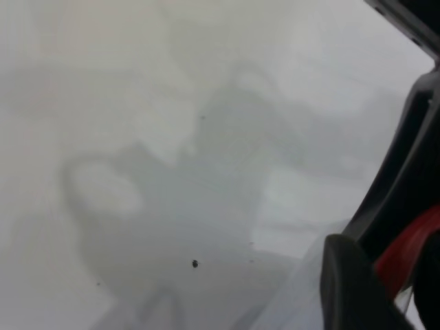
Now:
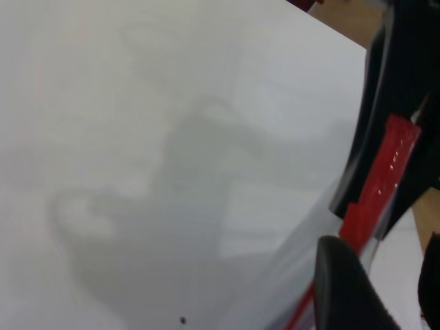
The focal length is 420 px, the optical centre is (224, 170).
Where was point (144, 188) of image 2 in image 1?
[166, 114]
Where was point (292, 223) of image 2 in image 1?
[321, 179]
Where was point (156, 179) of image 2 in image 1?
[180, 107]
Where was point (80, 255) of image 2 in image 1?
[88, 176]
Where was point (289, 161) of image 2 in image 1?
[326, 111]
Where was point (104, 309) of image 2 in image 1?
[108, 239]
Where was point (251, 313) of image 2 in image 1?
[267, 268]
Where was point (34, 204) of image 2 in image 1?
[41, 111]
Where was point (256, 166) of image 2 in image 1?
[290, 110]
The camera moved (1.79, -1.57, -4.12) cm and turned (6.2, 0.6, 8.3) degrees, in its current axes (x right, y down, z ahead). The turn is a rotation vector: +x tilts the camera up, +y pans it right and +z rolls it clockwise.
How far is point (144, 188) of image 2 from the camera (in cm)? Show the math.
Same point in image 1: (166, 114)
Lens distortion: small
Without the rotation = (166, 114) rotated by (-6.2, -0.6, -8.3) degrees = (158, 169)
Disparity in y = 169 − 188 = -19 px
Pixels from centre = 169 − 170 = -1 px
Depth = (focal length × move down − pixels from centre × move ahead) / disparity = (420 × (-1.57) − (-1) × (-4.12)) / (-19) = (-659.4 − 4.12) / (-19) = -663.52 / (-19) = 34.9 cm
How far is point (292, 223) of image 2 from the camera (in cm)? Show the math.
Same point in image 1: (321, 179)
Lens distortion: small
Without the rotation = (321, 179) rotated by (-6.2, -0.6, -8.3) degrees = (321, 211)
Disparity in x = 321 − 292 = 29 px
Pixels from centre = 321 − 224 = 97 px
Depth = (focal length × move right − pixels from centre × move ahead) / disparity = (420 × 1.79 − 97 × (-4.12)) / 29 = (751.8 − (-399.64)) / 29 = 1151.44 / 29 = 39.7 cm
